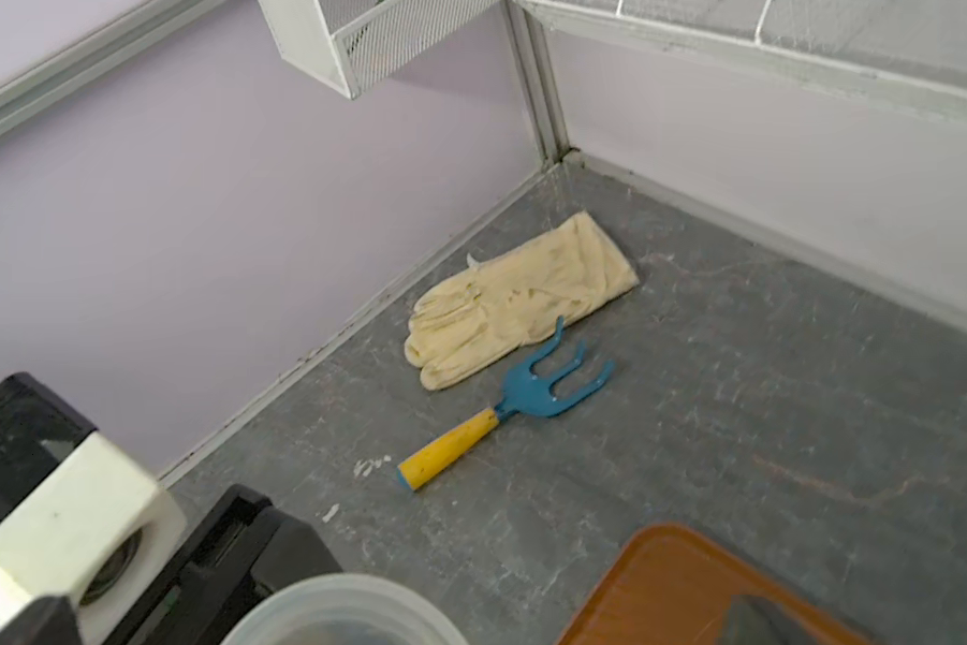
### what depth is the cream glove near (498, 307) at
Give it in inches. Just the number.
30.1

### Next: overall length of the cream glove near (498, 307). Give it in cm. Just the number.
24.5

